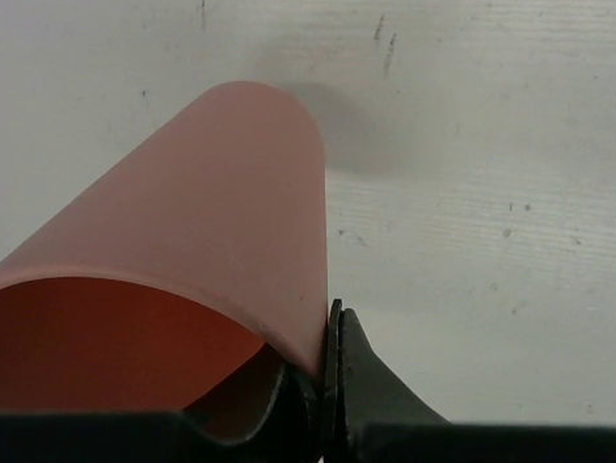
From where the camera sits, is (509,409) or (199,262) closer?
(199,262)

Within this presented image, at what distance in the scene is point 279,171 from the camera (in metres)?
0.14

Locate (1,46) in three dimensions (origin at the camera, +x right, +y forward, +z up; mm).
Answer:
(-158, 278, 96)

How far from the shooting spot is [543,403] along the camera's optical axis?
0.28m

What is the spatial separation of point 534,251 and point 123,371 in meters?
0.20

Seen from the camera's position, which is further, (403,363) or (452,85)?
(403,363)

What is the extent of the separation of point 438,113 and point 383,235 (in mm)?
68

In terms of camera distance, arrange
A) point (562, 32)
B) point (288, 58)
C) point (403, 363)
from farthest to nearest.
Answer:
point (403, 363)
point (288, 58)
point (562, 32)

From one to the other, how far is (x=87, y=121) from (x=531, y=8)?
0.23 meters

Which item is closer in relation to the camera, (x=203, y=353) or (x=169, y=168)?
(x=169, y=168)

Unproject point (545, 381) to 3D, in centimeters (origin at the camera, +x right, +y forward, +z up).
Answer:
(13.5, 27.7, -8.5)

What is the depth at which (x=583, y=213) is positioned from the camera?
23.8 cm

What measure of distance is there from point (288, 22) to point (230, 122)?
0.11m

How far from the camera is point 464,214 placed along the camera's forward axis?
25.3cm

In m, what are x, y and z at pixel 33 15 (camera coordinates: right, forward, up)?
(-0.137, 0.267, 0.108)

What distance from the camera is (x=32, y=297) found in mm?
126

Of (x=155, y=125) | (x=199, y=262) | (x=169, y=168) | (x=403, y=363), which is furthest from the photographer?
(x=403, y=363)

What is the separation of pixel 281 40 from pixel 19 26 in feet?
0.45

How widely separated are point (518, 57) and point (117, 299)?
0.624 ft

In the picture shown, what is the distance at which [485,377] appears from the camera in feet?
0.94

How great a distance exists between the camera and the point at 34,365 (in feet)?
0.41

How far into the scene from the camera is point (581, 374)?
271mm

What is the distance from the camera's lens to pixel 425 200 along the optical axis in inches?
10.02
